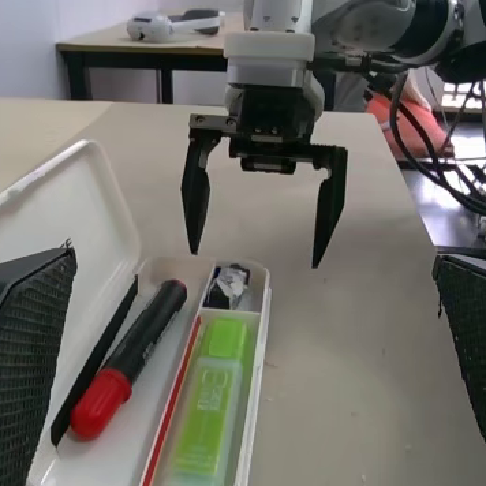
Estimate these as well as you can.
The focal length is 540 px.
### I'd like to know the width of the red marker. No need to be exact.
17 mm, roughly.

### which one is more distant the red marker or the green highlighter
The red marker lies farther out.

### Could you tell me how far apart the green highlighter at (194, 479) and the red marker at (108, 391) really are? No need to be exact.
Estimated: 59 mm.

